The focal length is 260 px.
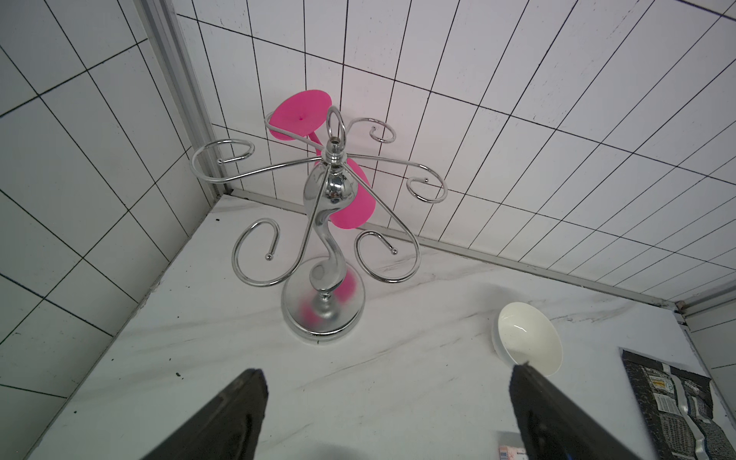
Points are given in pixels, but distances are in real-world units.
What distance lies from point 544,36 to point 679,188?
37.3cm

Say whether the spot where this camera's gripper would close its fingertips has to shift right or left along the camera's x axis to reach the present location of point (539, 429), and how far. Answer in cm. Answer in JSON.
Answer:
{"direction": "right", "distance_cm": 4.7}

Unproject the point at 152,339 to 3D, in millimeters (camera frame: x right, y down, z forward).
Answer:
(-334, 151, 380)

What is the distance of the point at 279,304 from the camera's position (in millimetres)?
449

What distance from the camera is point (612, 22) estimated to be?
1.006ft

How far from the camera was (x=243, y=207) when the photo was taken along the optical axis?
55.0 centimetres

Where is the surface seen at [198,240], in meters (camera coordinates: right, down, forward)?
(-0.338, 0.017, 0.484)

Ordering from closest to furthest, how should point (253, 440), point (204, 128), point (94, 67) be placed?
point (253, 440), point (94, 67), point (204, 128)

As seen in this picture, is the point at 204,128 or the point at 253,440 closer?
the point at 253,440

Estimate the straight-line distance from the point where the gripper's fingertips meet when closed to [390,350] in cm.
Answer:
37.8

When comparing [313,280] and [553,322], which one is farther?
[553,322]

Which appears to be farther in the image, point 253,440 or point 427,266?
point 427,266

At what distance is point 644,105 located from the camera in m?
0.365

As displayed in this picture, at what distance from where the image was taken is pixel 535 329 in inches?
19.11

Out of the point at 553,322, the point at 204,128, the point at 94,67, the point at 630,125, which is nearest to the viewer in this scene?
the point at 94,67

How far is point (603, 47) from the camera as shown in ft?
1.066

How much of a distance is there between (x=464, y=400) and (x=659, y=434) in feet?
1.160

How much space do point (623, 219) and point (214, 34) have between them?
0.773m

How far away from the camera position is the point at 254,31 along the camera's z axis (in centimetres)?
36.3

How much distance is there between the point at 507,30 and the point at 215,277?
1.848 ft

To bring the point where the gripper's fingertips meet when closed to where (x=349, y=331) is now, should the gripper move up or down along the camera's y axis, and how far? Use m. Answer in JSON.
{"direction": "down", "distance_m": 0.114}

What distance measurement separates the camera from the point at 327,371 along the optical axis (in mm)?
406

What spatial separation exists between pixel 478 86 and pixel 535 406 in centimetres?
40.0

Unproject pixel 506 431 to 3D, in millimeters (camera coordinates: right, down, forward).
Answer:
(204, 299, 410)

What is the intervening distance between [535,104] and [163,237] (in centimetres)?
64.8

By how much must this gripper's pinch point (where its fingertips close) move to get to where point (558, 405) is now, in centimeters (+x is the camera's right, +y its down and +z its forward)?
(4.9, -0.6, -2.5)

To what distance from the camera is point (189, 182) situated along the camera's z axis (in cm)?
49.3
